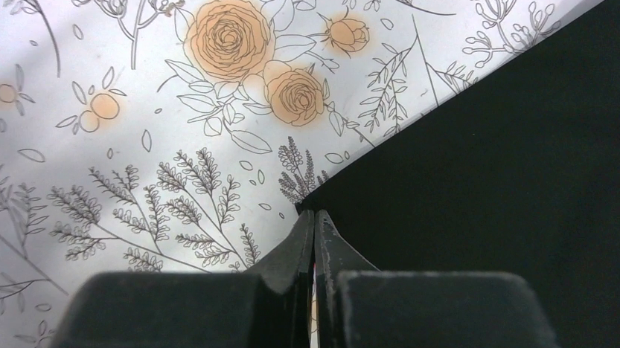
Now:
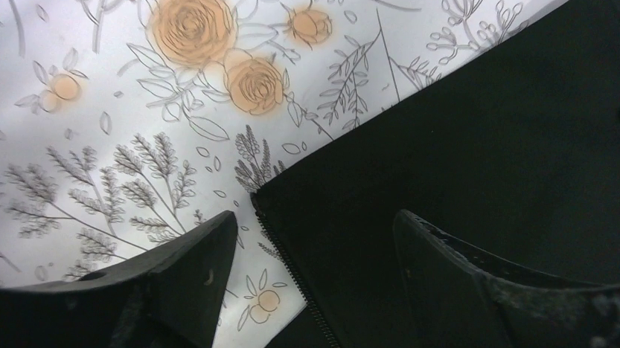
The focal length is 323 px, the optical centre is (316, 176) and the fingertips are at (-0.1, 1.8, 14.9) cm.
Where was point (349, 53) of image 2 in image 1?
[387, 60]
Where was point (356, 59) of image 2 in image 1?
[394, 66]
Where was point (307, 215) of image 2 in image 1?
[353, 223]
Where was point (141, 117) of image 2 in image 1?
[183, 133]
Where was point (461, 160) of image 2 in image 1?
[501, 162]
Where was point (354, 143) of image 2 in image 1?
[396, 149]
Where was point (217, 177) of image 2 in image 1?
[262, 190]
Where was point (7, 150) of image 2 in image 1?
[48, 173]
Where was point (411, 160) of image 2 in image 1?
[452, 164]
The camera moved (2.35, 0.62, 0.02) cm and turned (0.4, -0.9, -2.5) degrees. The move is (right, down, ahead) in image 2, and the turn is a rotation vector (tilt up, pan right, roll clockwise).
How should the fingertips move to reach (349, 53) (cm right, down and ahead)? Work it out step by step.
In image 1: (387, 60)
Lens distortion: small
With the camera's turn undone = (387, 60) rotated by (-0.4, 0.9, 2.5) degrees = (397, 65)
Shift in x = 397 - 349 = 48 px
Pixels from centre = 397 - 316 = 81 px
Depth = (focal length · move right - pixels from centre · move ahead) / shift = (323 · 2.35 - 81 · 0.02) / 48 = (759.05 - 1.62) / 48 = 757.43 / 48 = 15.8 cm
Right of the camera = (x - centre x) · depth / focal length = (349 - 316) · 15.8 / 323 = 1.6 cm
Down from the camera = (y - centre y) · depth / focal length = (53 - 176) · 15.8 / 323 = -6.0 cm
From the fingertips = (right, down, depth) - fingertips = (1.6, -6.0, 15.8) - (-0.1, 1.8, 14.9) = (1.7, -7.8, 0.9) cm
Would the fingertips close on that exact spot? no
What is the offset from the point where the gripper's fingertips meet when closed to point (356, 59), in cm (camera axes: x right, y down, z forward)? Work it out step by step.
In image 1: (394, 66)
Lens distortion: small
With the camera's turn undone = (394, 66) rotated by (-0.4, 0.9, 2.5) degrees = (404, 72)
Shift in x = 404 - 356 = 48 px
Pixels from centre = 404 - 316 = 88 px
Depth = (focal length · move right - pixels from centre · move ahead) / shift = (323 · 2.35 - 88 · 0.02) / 48 = (759.05 - 1.76) / 48 = 757.29 / 48 = 15.8 cm
Right of the camera = (x - centre x) · depth / focal length = (356 - 316) · 15.8 / 323 = 2.0 cm
Down from the camera = (y - centre y) · depth / focal length = (59 - 176) · 15.8 / 323 = -5.7 cm
From the fingertips = (right, down, depth) - fingertips = (2.0, -5.7, 15.8) - (-0.1, 1.8, 14.9) = (2.1, -7.5, 0.9) cm
Would the fingertips close on that exact spot? no
